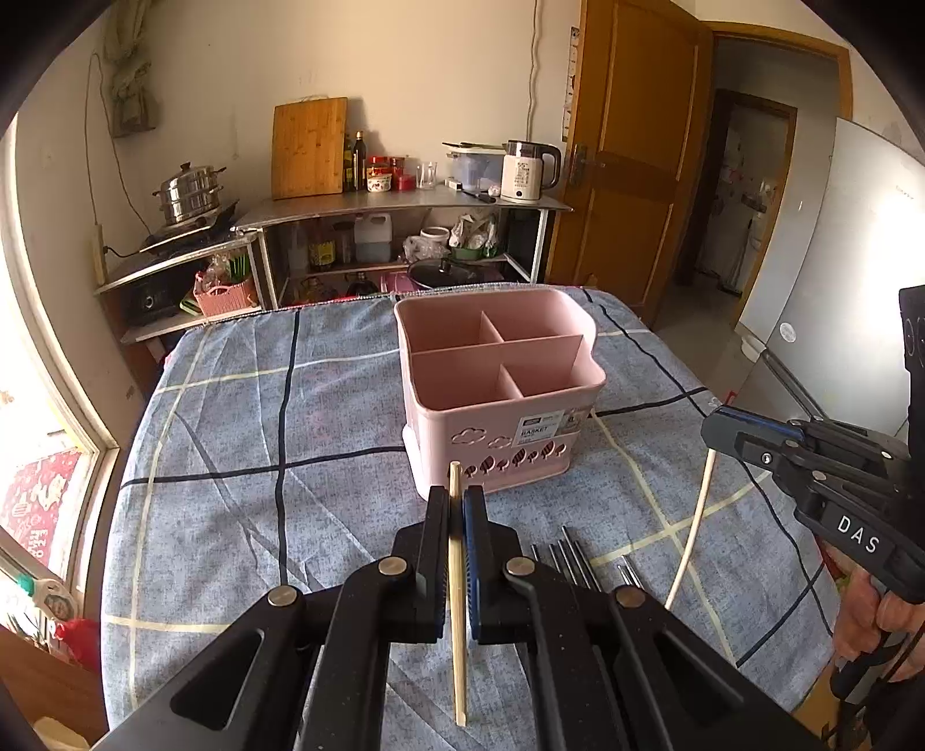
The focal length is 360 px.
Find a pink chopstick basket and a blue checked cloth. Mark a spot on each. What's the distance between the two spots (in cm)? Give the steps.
Pink chopstick basket: pixel (497, 370), depth ≈ 26.9 cm
Blue checked cloth: pixel (243, 439), depth ≈ 31.9 cm
Gap in the image plane ≈ 26.0 cm
Depth gap = 31.9 − 26.9 = 5.0 cm
Distance = √(gap in the image plane² + depth gap²) = √(26.0² + 5.0²) = 26.5 cm
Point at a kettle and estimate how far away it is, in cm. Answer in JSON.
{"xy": [526, 171], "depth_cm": 101.9}
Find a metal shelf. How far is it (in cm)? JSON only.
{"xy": [404, 201], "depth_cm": 107.5}
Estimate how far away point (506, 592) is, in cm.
7.4
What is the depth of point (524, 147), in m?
0.970
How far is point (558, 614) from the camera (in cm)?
6.2
